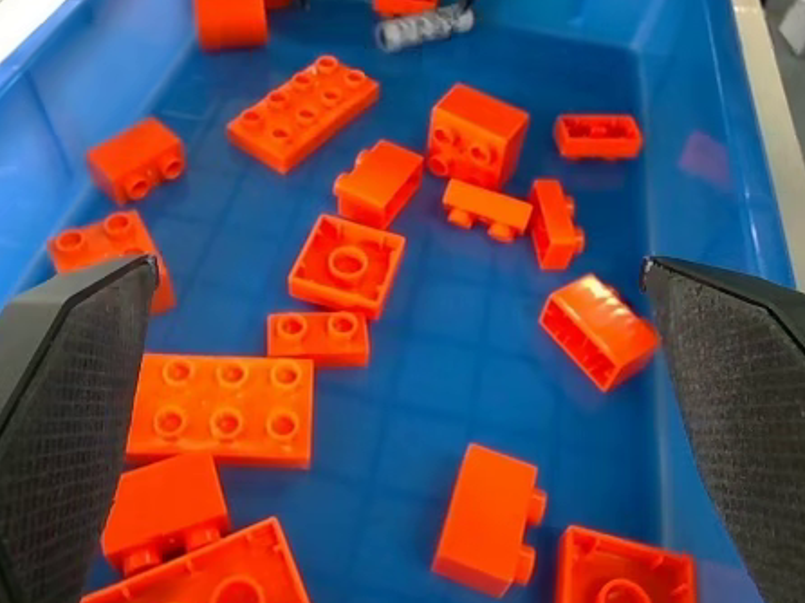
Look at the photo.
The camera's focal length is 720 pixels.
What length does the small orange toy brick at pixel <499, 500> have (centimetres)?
About 3.2 centimetres
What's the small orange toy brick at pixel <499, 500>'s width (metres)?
About 0.019 metres
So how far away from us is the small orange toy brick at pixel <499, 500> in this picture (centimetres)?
About 17.5 centimetres
